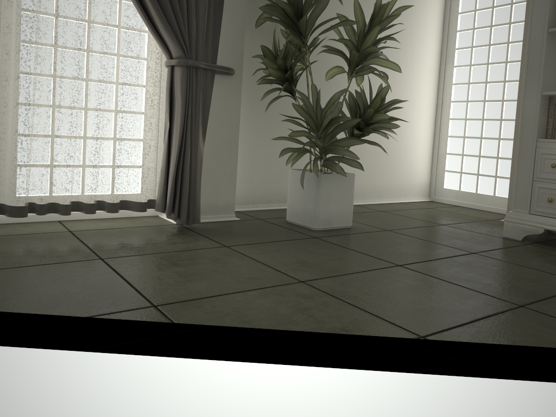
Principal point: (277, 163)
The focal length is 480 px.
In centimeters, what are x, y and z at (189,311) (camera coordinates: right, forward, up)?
(-28, 153, -48)

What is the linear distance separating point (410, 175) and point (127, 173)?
2.87 m

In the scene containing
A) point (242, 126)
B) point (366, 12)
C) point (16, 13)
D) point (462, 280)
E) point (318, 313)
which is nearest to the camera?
point (318, 313)

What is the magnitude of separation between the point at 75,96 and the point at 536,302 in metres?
2.28

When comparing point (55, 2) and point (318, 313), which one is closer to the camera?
point (318, 313)

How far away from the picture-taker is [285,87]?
3082 mm

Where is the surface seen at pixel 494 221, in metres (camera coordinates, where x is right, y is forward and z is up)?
(1.71, 3.79, -0.46)

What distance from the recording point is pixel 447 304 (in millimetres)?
1755

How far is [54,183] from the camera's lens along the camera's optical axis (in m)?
2.48

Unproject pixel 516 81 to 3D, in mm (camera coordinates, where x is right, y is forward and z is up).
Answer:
(2066, 4151, 710)

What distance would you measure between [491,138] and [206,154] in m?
2.72

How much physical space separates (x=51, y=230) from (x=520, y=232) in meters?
2.79

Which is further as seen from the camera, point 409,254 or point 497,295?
point 409,254

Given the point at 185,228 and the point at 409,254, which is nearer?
the point at 409,254

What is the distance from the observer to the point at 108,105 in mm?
2635

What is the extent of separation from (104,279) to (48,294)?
0.72 ft

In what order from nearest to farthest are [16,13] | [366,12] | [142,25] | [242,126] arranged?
[16,13]
[142,25]
[242,126]
[366,12]

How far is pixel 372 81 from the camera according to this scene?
4.23m

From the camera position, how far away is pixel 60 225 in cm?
267

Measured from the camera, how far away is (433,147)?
4.81m

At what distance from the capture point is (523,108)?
3.08 m

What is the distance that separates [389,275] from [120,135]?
1.56 m

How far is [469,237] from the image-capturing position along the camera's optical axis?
10.1 feet
